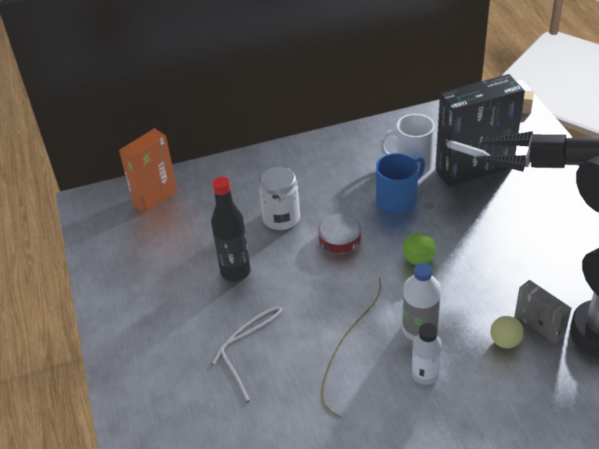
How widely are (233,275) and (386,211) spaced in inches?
13.94

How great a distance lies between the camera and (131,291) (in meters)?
1.71

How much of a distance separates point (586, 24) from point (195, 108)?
2263 mm

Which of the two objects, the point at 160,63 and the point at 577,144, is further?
the point at 160,63

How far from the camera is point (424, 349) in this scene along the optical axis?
1.46 metres

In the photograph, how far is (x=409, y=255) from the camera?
5.540 feet

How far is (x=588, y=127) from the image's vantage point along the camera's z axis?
8.444ft

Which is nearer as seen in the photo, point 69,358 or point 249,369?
point 249,369

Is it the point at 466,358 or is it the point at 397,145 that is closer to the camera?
the point at 466,358

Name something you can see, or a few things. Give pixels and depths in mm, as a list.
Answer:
- marker [466, 149]: 1691 mm
- bottle [426, 355]: 1462 mm

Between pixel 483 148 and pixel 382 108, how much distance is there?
55.5 cm

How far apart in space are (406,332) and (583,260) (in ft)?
1.09

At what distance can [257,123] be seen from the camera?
2251 mm

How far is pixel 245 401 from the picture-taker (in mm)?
1517

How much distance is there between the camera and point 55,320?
9.104 feet

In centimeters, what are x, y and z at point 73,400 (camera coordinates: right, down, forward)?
(-64.9, 50.7, 255.4)

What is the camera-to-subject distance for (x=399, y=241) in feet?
5.80

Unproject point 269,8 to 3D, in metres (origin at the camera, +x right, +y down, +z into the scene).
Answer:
(-0.068, -0.496, 2.039)
